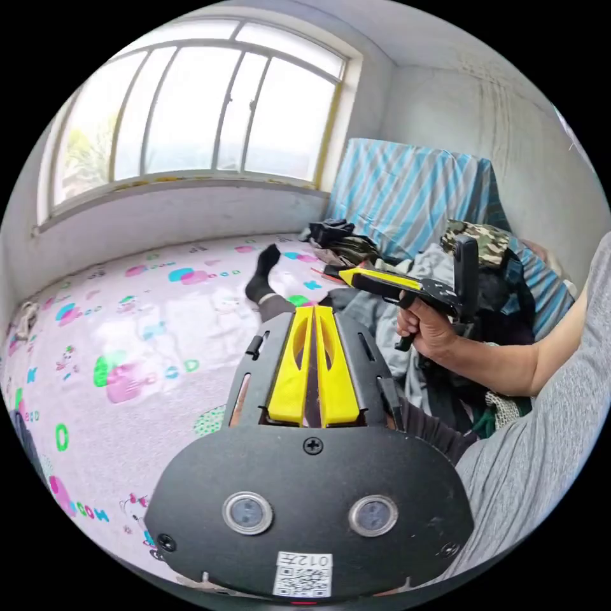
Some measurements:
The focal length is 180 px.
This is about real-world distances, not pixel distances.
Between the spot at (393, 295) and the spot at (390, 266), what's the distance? 0.828 meters
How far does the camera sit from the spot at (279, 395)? 0.068 meters
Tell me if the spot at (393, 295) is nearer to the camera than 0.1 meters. no
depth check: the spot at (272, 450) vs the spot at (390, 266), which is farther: the spot at (390, 266)
